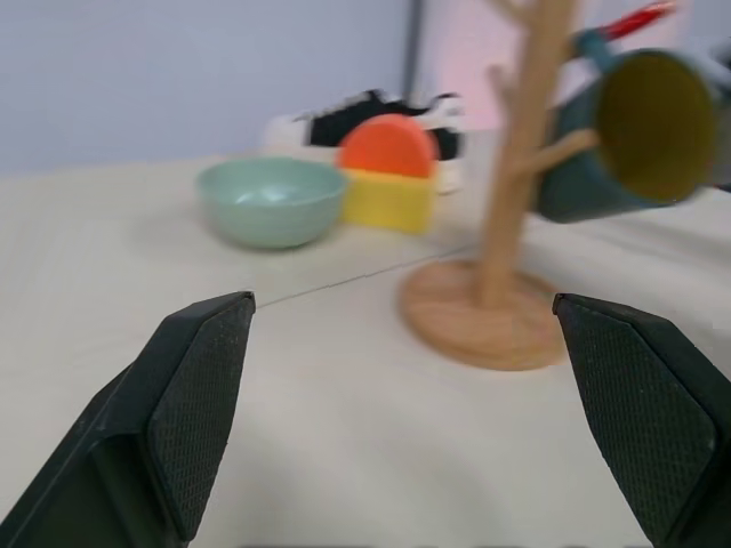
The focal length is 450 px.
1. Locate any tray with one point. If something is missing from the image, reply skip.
skip
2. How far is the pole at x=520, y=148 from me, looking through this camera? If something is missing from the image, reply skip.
10.2 inches
